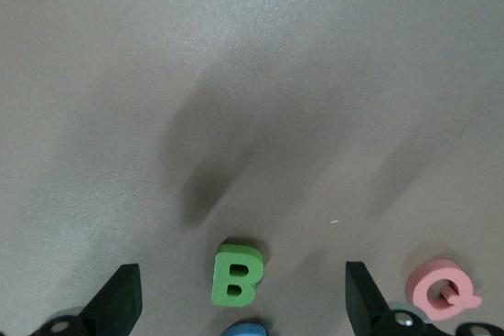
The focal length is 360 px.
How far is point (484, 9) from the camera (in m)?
0.162
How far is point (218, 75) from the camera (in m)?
0.164
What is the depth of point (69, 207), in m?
0.176
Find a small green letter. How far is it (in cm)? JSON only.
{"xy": [239, 269], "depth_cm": 18.6}
